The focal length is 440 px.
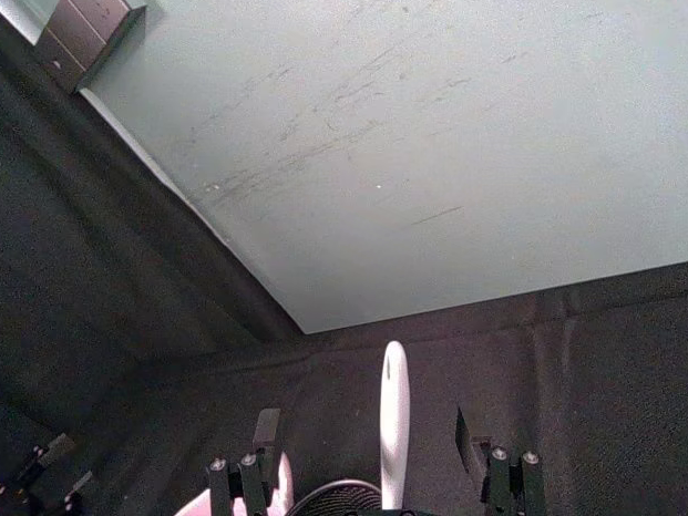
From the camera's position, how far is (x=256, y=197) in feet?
2.874

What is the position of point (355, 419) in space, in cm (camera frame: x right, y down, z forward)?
(1.1, 16.0, 43.0)

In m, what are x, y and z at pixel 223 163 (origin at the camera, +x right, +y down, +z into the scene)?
(-0.232, -0.182, 0.836)

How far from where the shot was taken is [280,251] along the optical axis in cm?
97.6

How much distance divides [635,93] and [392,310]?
61.9 centimetres

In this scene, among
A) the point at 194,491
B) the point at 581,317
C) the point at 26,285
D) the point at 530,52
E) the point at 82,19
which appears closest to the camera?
the point at 581,317

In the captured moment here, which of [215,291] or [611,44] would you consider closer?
[611,44]

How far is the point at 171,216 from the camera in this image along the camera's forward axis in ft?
2.928

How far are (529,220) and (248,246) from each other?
593mm

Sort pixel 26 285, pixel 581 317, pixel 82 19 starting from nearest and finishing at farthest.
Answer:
pixel 581 317 < pixel 82 19 < pixel 26 285

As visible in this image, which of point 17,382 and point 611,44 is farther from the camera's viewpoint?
point 17,382

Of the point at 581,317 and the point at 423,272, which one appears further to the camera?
the point at 423,272

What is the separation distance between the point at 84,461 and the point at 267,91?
63.7 centimetres

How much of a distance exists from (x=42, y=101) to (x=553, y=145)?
83.3 cm

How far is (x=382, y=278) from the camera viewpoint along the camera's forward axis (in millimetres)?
935

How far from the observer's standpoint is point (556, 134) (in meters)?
0.606

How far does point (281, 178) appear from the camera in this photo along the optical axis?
81.8 cm

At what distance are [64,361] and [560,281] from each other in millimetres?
901

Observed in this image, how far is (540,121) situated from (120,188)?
28.96 inches

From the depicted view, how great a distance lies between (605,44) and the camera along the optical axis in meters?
0.515

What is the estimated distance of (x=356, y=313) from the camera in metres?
1.057

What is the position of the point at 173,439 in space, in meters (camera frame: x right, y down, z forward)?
(-0.225, 0.240, 0.569)

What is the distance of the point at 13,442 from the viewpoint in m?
0.707
